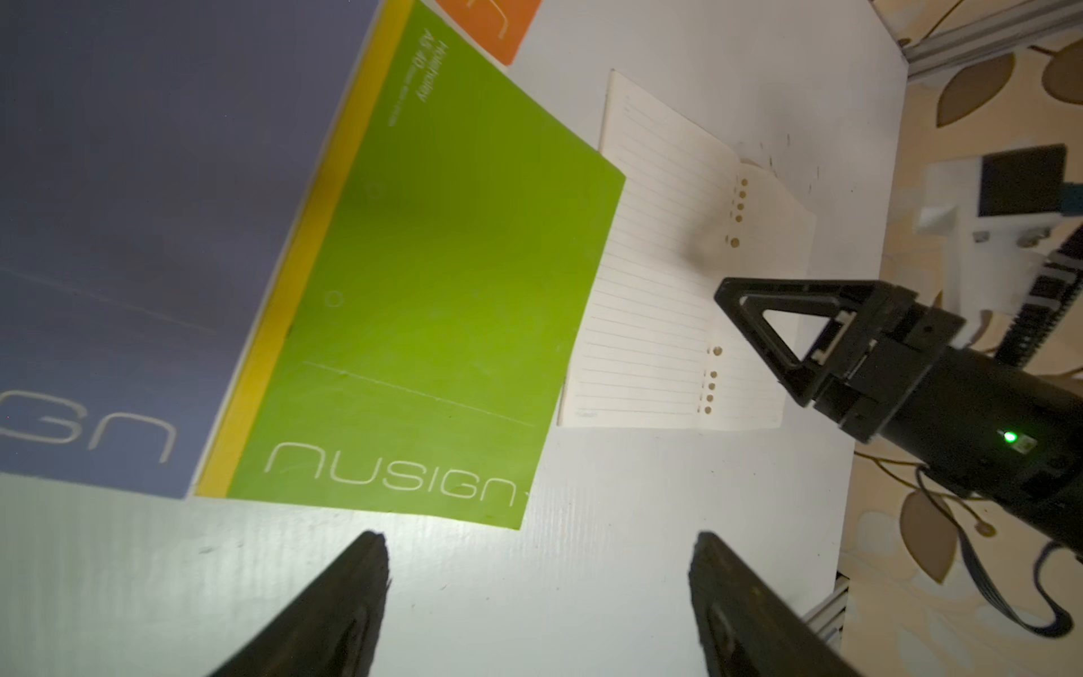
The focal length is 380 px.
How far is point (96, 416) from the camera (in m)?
0.128
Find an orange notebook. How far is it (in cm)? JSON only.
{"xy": [494, 22], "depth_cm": 18.9}
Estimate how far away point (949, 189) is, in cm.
19.6
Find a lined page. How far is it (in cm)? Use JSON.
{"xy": [652, 311], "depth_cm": 27.5}
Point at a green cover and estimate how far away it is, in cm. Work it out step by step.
Location: (408, 407)
Edges: (373, 510), (529, 98)
Apparent span = sqrt((529 - 373)^2 + (510 - 98)^2) = 441 px
Physical span ≈ 21.2 cm
Distance from the camera = focal length * physical span / apparent span = 380 * 21.2 / 441 = 18.3 cm
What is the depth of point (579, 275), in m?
0.234
